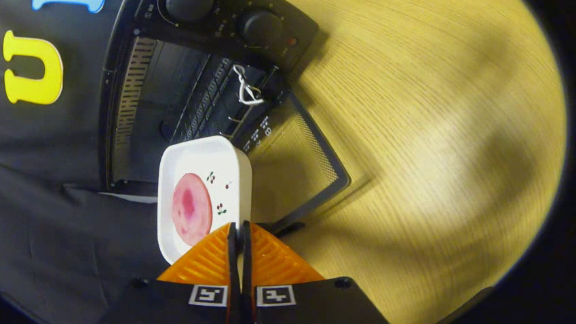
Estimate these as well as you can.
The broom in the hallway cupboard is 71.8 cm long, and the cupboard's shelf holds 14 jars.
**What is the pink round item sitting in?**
It is sitting in a white container with rounded corners.

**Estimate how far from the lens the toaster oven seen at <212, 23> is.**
about 12.4 centimetres

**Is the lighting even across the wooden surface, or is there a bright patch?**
There is a bright, glary patch on the wooden surface.

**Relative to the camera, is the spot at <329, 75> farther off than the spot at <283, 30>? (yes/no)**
yes

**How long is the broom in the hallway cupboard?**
The broom in the hallway cupboard is 71.8 cm long.

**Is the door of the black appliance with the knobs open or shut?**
It's open.

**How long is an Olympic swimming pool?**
50 metres

